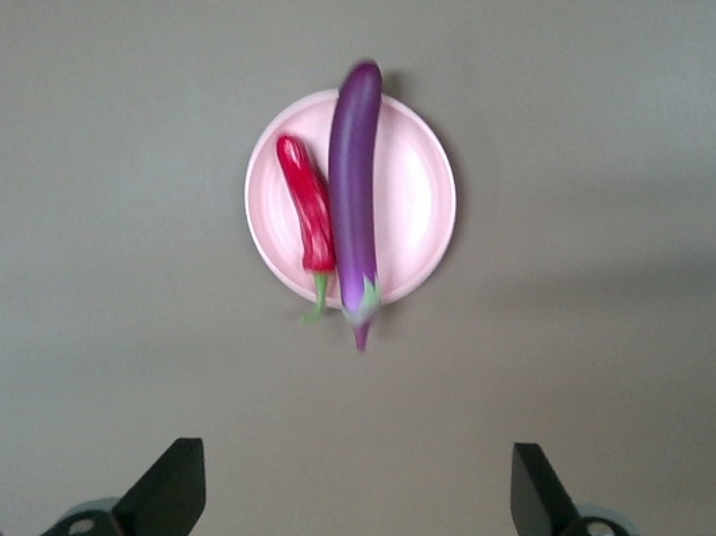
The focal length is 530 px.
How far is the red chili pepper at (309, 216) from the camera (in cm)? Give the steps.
True size ≈ 16.1 cm
Opposite edges: (297, 138), (324, 309)
Apparent size = √((324 - 297)² + (309 - 138)²) = 173 px
Depth = focal length × true size / apparent size = 530 × 16.1 / 173 = 49.3 cm
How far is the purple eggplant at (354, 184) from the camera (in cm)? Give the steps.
True size ≈ 22.6 cm
Opposite edges: (353, 327), (355, 65)
Apparent size = √((355 - 353)² + (327 - 65)²) = 262 px
Depth = focal length × true size / apparent size = 530 × 22.6 / 262 = 45.7 cm
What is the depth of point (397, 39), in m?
0.47
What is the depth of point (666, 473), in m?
0.52
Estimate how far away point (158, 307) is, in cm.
55.1
